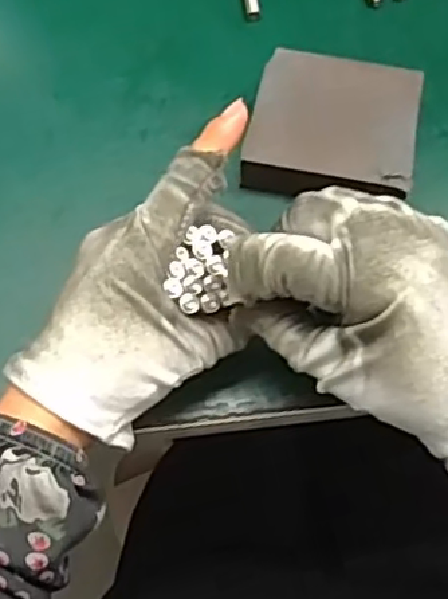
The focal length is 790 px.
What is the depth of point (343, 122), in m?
0.38
